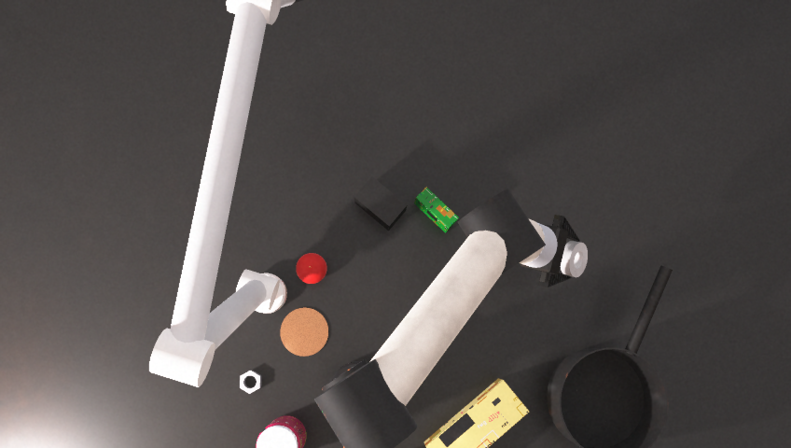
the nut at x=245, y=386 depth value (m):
1.46
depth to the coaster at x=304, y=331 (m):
1.49
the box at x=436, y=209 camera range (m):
1.47
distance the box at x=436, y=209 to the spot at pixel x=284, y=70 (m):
0.44
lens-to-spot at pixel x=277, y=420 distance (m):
1.39
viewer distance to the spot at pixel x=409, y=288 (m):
1.51
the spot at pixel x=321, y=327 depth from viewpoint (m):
1.50
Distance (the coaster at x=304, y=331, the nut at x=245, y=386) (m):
0.15
